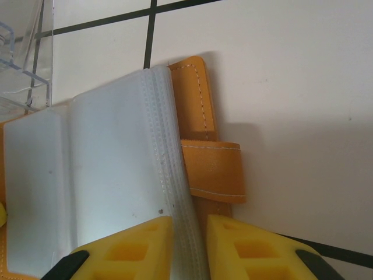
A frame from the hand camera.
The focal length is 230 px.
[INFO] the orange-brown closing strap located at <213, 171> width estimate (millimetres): 21
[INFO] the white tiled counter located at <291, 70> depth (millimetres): 87
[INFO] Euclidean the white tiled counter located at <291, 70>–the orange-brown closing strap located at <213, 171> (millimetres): 49
